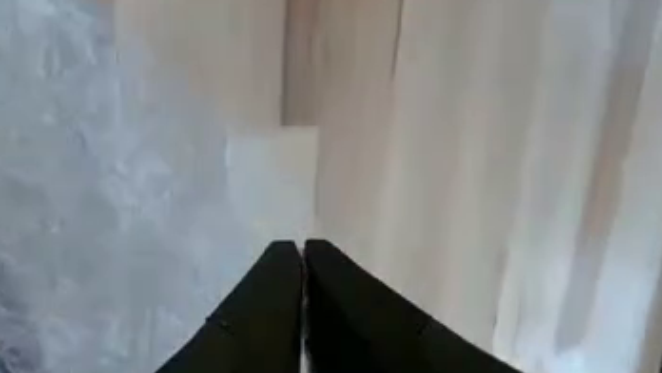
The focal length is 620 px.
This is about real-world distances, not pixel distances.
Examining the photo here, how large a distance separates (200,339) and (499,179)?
0.953 ft

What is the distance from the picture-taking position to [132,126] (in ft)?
0.72

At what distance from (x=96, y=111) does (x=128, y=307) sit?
0.266 feet

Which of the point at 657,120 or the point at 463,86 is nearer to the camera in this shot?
the point at 463,86

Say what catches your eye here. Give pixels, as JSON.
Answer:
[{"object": "bubble wrap", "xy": [253, 250]}]

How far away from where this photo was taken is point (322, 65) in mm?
259

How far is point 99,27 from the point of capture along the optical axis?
0.20 meters

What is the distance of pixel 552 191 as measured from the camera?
0.37 meters

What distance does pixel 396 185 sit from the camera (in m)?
0.30

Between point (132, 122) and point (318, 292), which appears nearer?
point (318, 292)

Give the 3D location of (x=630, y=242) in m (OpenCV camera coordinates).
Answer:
(0.190, 0.036, 0.424)

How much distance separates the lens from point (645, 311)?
1.507ft

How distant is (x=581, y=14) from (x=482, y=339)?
0.610 feet

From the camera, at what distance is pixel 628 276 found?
435 mm

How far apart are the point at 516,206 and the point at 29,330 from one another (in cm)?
25.5

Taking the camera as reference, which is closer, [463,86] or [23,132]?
[23,132]

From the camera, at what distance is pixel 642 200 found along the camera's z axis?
1.367ft

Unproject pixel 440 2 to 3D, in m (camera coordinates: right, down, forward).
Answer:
(0.048, -0.083, 0.284)
